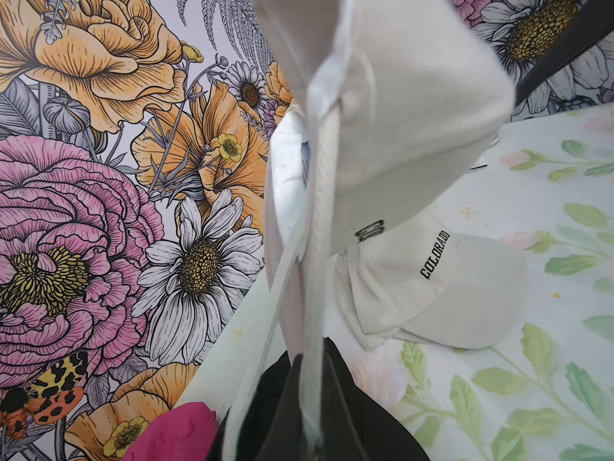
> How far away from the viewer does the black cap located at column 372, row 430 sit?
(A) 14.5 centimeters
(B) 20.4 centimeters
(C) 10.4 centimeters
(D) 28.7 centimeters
(D) 28.7 centimeters
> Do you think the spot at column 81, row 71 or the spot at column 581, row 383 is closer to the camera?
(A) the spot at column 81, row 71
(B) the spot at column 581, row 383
(B) the spot at column 581, row 383
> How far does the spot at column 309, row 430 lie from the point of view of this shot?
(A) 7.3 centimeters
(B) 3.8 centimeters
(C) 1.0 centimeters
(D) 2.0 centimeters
(A) 7.3 centimeters
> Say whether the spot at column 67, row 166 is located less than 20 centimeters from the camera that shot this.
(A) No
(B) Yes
(A) No
